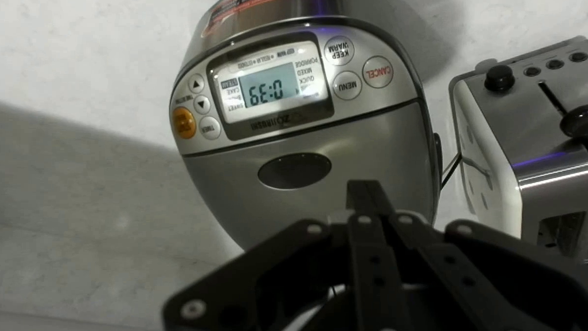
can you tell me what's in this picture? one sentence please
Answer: an upside-down view of a silver zojirushi rice cooker with a lit display, next to a toaster on a pale counter, with a black robot gripper reaching in from the bottom.
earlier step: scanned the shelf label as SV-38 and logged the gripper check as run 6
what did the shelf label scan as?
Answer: SV-38
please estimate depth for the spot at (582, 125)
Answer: 0.304m
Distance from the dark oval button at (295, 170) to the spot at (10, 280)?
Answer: 0.679m
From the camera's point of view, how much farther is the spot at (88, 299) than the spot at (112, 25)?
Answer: 0.296m
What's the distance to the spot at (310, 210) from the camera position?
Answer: 0.304m
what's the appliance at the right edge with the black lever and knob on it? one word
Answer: toaster
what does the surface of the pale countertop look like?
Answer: white with faint grey marbling
